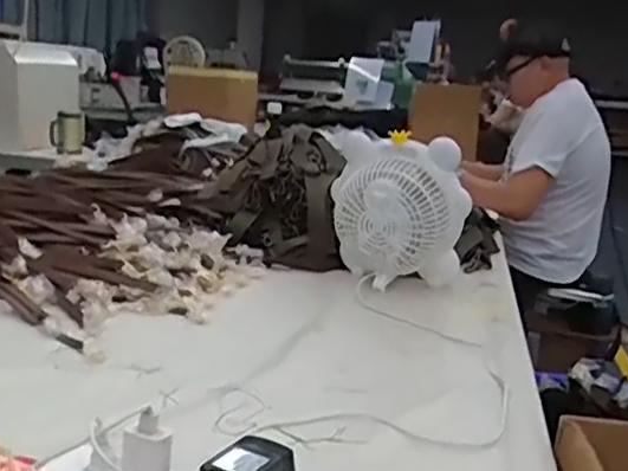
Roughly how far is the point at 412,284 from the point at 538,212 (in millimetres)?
831

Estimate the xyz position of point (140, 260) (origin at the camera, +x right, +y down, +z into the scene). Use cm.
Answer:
(-26.8, 3.9, 111.6)

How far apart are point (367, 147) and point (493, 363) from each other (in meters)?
0.425

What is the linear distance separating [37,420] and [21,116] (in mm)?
1600

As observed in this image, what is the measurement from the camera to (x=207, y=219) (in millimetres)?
1431

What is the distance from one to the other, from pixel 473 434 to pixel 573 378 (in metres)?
0.840

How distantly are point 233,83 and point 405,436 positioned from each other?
1.806m

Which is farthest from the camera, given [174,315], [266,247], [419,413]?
[266,247]

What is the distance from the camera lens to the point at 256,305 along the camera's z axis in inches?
43.00

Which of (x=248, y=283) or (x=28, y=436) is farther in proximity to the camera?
(x=248, y=283)

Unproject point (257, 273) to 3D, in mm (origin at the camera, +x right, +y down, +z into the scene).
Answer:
(-97, 66, 1234)

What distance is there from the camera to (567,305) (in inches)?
77.32

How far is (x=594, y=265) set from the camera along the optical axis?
6.613ft

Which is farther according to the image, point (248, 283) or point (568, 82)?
point (568, 82)

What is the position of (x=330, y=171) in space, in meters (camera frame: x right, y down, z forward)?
(0.032, -0.123, 1.363)

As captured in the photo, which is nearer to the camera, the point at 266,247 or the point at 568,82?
the point at 266,247

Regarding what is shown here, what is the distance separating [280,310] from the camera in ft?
3.556

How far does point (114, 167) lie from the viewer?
184.2 cm

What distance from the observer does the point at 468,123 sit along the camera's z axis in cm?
238.7

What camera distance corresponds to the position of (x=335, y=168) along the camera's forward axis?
135.8cm

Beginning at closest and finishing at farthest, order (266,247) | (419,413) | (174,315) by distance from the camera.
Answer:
1. (419,413)
2. (174,315)
3. (266,247)

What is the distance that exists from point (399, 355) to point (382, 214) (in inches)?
10.27

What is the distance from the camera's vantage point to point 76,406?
0.767 meters
